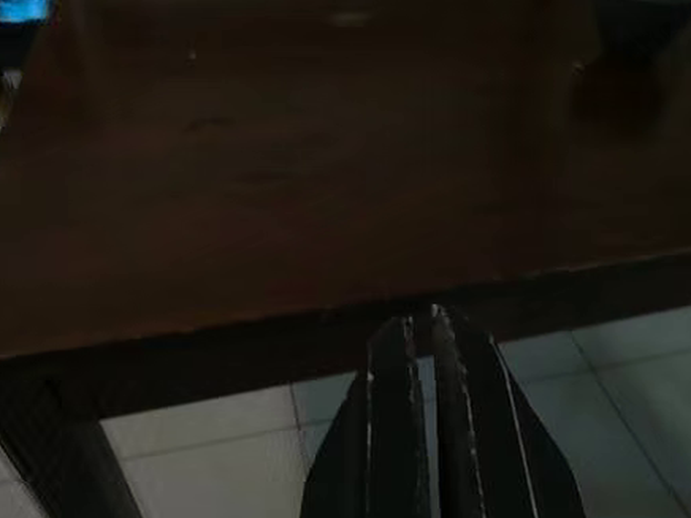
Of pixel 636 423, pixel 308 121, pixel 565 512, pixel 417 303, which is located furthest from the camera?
pixel 636 423

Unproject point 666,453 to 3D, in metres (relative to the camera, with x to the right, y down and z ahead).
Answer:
(0.478, 0.290, 0.940)

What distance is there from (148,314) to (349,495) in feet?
0.828

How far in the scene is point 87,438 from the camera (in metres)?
0.347

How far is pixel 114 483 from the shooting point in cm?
38.1

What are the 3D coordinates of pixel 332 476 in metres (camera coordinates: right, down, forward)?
(-0.001, 0.025, 0.074)

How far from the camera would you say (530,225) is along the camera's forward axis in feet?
1.158

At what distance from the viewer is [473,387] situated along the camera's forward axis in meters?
0.082

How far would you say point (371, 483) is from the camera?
70 millimetres

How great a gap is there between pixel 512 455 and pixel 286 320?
0.237 meters

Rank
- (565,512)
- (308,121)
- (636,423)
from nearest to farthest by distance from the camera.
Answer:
1. (565,512)
2. (308,121)
3. (636,423)

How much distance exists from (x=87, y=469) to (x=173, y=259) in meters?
0.126

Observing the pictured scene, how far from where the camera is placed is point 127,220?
0.361 meters

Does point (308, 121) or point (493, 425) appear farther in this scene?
point (308, 121)

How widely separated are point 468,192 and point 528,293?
8.0 cm

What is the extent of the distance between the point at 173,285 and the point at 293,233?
0.069m

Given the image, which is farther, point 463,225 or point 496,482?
point 463,225

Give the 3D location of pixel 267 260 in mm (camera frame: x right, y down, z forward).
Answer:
(-39, 1, 332)

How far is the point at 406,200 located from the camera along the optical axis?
1.221 ft

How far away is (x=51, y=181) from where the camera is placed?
1.285 ft

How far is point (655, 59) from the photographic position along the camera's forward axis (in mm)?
528

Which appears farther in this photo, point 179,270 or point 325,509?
point 179,270
